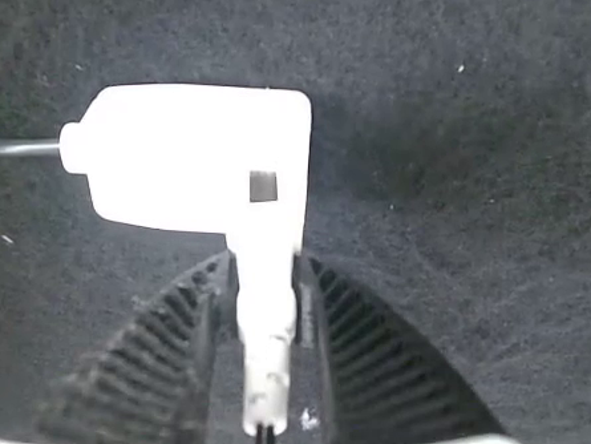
the socket at pixel (195, 158) z distance from camera - 13 centimetres.
the plug at pixel (266, 333) camera distance - 12 centimetres.
est. distance the point at (456, 177) to the socket at pixel (195, 158) - 6 centimetres.
Distance (the point at (76, 223), the plug at pixel (266, 333)) - 7 centimetres.
more distant: the point at (153, 392) or the point at (174, 77) - The point at (174, 77).
farther of the point at (23, 404) and the point at (320, 177) - The point at (23, 404).
the point at (529, 16) depth from viewpoint - 12 centimetres.
depth of the point at (76, 223) - 17 centimetres.
